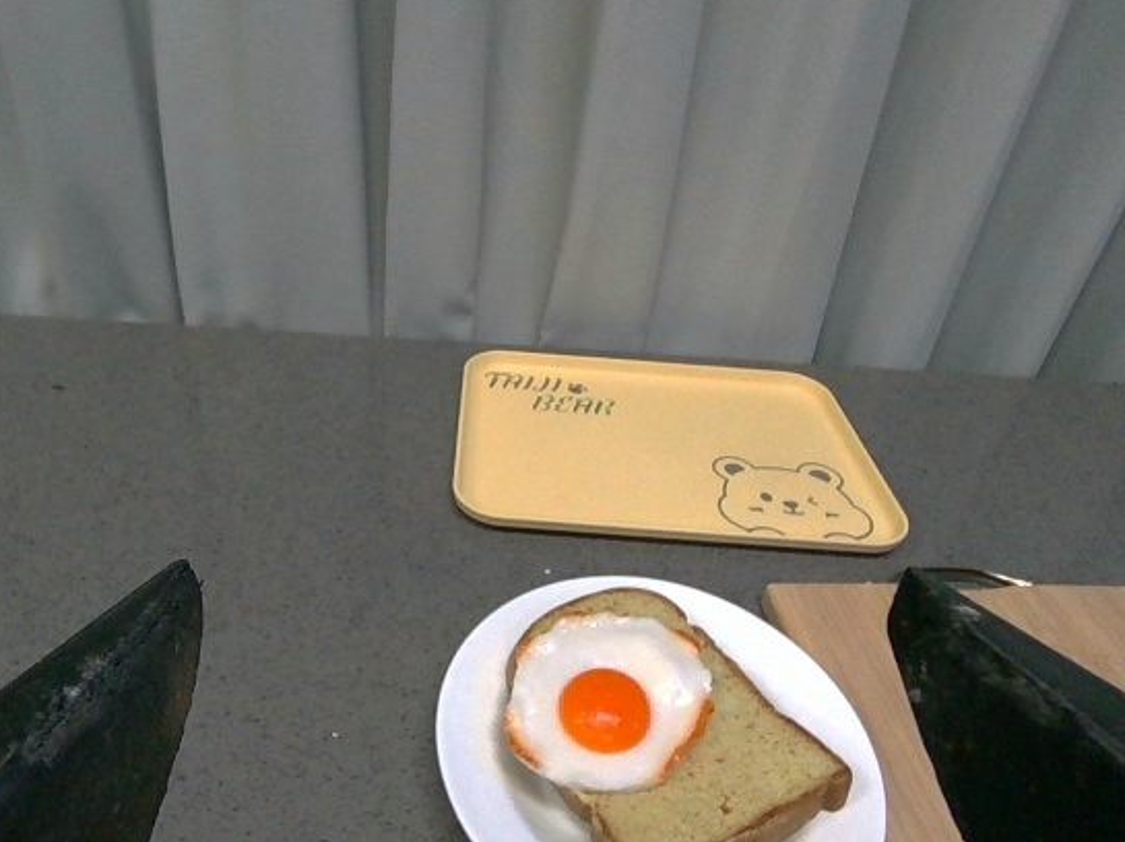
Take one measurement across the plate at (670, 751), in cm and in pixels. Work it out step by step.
Real size ~ 20.1 cm
Edge pixels: (438, 751), (872, 751)
Size in the image = 872 - 438 = 434 px
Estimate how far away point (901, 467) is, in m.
0.632
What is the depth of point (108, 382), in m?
0.678
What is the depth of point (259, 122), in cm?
65.0
